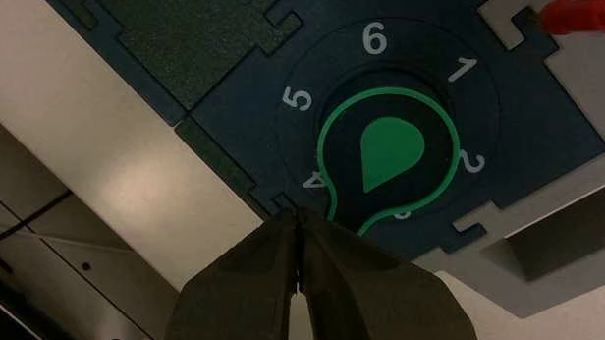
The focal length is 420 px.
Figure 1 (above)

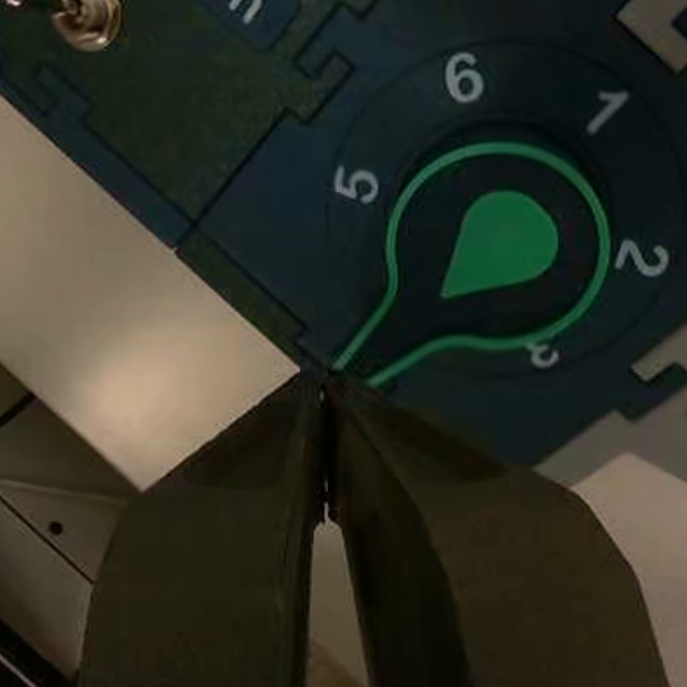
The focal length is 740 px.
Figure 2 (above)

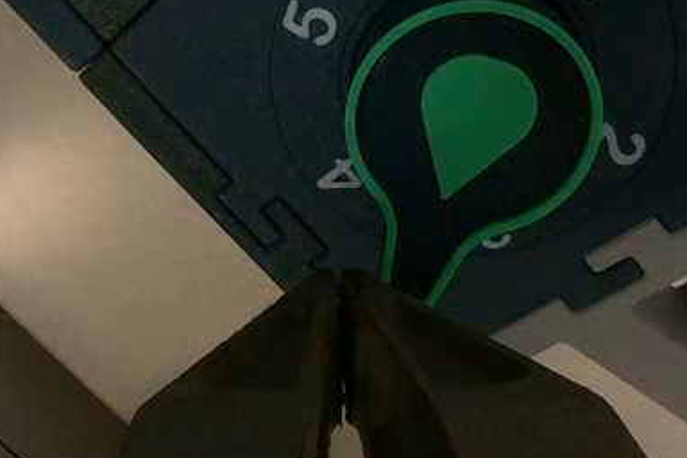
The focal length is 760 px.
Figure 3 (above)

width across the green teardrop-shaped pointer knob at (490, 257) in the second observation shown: 2 cm.
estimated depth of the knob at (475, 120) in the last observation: 13 cm.
